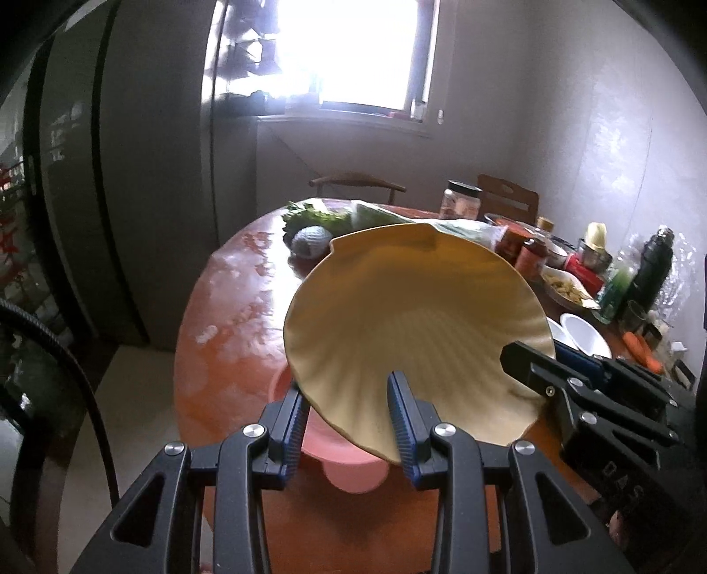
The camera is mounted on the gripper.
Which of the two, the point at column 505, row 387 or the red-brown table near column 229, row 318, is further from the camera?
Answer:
the red-brown table near column 229, row 318
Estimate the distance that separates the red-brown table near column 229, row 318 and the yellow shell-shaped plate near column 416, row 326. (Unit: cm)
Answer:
24.6 cm
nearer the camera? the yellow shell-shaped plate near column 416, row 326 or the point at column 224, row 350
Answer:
the yellow shell-shaped plate near column 416, row 326
